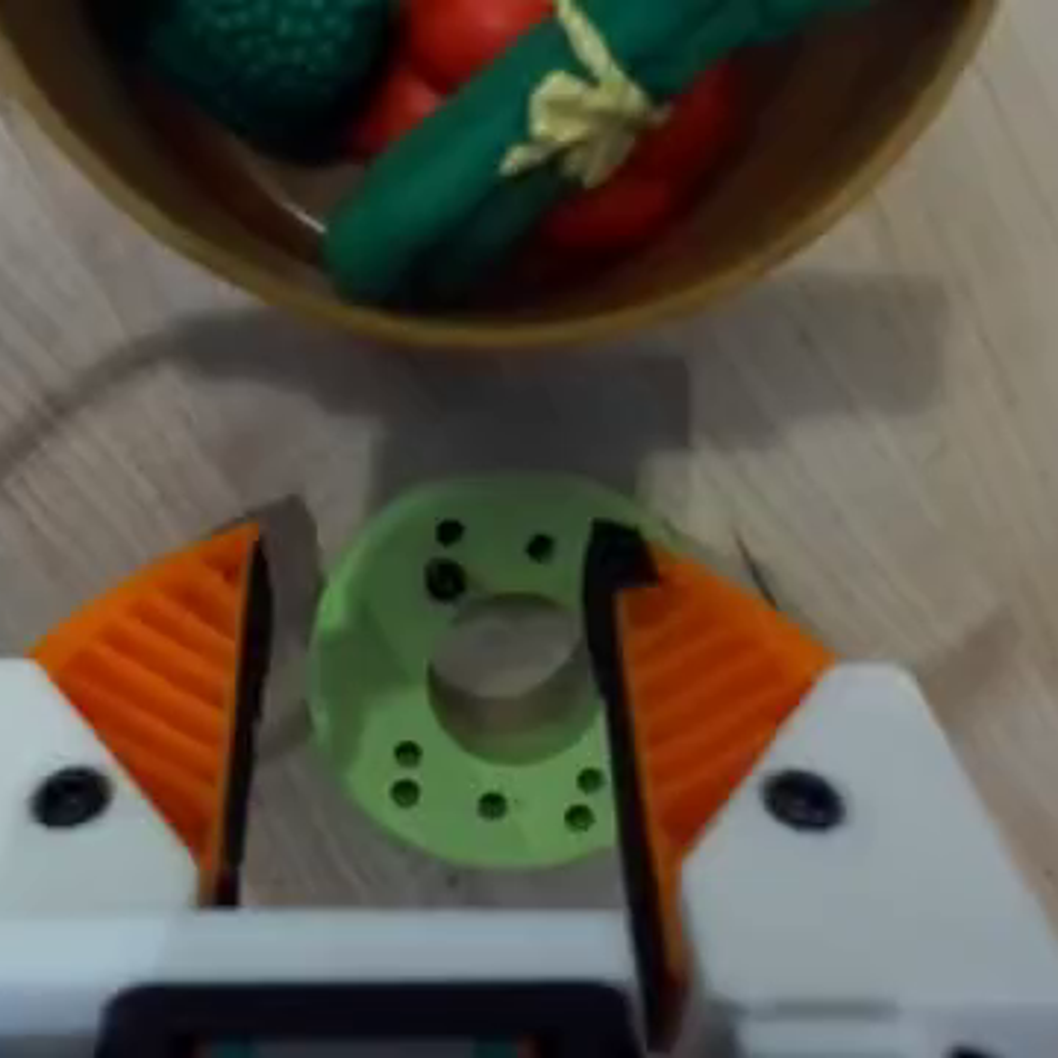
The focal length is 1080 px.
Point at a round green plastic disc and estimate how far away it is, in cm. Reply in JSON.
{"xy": [489, 794], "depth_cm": 23.3}
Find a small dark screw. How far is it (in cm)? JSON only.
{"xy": [77, 792], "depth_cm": 14.8}
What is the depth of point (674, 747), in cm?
15.8
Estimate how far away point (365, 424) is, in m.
0.236
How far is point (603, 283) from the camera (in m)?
0.172
